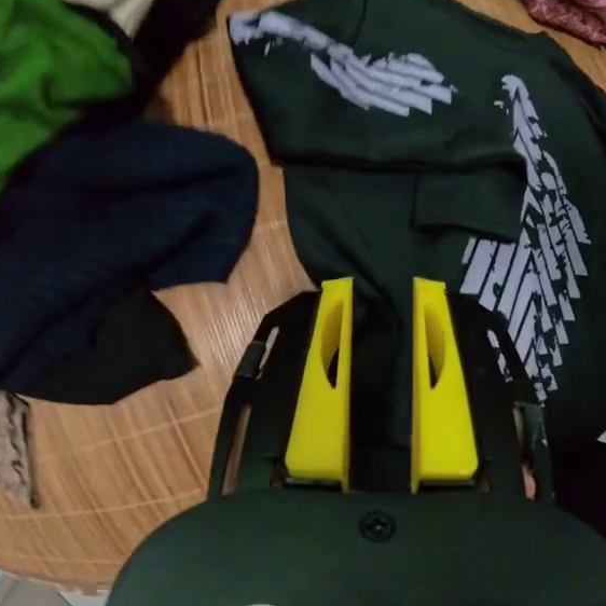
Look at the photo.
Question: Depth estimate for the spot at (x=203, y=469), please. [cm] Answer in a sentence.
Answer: The spot at (x=203, y=469) appears at a camera distance of 31.1 cm.

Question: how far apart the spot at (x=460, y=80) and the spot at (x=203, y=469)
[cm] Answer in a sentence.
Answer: The actual distance between the spot at (x=460, y=80) and the spot at (x=203, y=469) is close to 59.1 cm.

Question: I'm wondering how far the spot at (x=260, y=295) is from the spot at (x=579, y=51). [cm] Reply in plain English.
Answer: Straight-line distance, the spot at (x=579, y=51) to the spot at (x=260, y=295): 78.1 cm.

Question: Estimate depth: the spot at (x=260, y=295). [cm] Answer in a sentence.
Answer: The camera is separated from the spot at (x=260, y=295) by 31.5 cm.

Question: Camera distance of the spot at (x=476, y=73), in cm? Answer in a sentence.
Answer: From the viewpoint of this photo, the spot at (x=476, y=73) is 31.0 cm away.

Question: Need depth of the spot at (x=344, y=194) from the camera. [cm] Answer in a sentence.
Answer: Looking through the camera, the spot at (x=344, y=194) is about 31.7 cm away.

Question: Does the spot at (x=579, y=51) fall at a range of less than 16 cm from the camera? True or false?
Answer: False.

